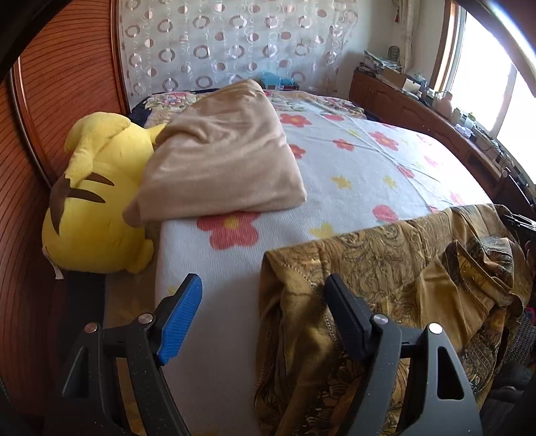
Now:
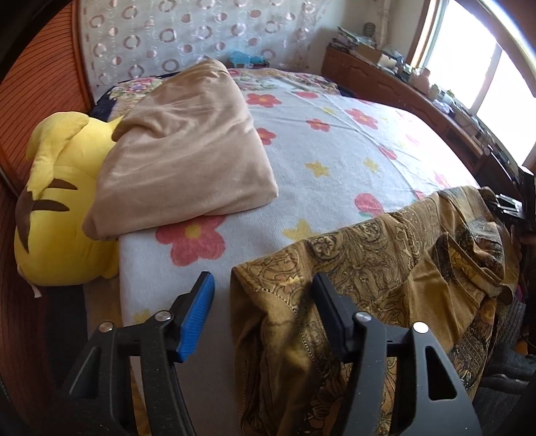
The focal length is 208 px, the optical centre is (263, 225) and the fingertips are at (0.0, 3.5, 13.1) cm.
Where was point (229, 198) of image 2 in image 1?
[265, 198]
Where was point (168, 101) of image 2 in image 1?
[210, 114]
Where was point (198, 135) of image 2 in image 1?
[238, 144]
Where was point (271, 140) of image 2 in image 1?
[301, 155]
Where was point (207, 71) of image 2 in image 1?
[245, 90]
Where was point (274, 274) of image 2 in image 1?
[297, 255]
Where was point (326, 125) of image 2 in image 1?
[351, 146]
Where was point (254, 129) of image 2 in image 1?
[287, 144]
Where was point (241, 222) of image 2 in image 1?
[273, 219]
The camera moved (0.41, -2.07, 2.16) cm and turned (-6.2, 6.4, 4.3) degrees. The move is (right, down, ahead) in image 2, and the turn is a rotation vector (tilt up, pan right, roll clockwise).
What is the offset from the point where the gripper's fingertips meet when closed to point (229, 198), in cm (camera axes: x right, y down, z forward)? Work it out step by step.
In image 1: (265, 198)
Lens distortion: small
Corrected for the turn = (265, 198) rotated by (6.2, -6.4, -4.3) degrees = (239, 175)
Parallax in y = 175 - 198 = -23 px
Pixels from centre = 175 - 225 = -50 px
Depth = (focal length · move down - pixels from centre · move ahead) / parallax = (208 · (-2.07) - (-50) · 2.16) / (-23) = (-430.56 - (-108)) / (-23) = -322.56 / (-23) = 14.0 cm
Right of the camera = (x - centre x) · depth / focal length = (229 - 263) · 14.0 / 208 = -2.3 cm
Down from the camera = (y - centre y) · depth / focal length = (198 - 225) · 14.0 / 208 = -1.8 cm
From the fingertips = (right, down, depth) - fingertips = (-2.3, -1.8, 14.0) - (0.0, 3.5, 13.1) = (-2.3, -5.3, 0.9) cm
Between the fingers? no
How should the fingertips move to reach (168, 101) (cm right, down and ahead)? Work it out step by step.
In image 1: (210, 114)
Lens distortion: too large to triangulate
Depth by eye ≈ 19.4 cm
Right of the camera ≈ -11.1 cm
Down from the camera ≈ -14.6 cm
From the fingertips = (right, down, depth) - fingertips = (-11.1, -14.6, 19.4) - (0.0, 3.5, 13.1) = (-11.1, -18.1, 6.3) cm
Between the fingers? no
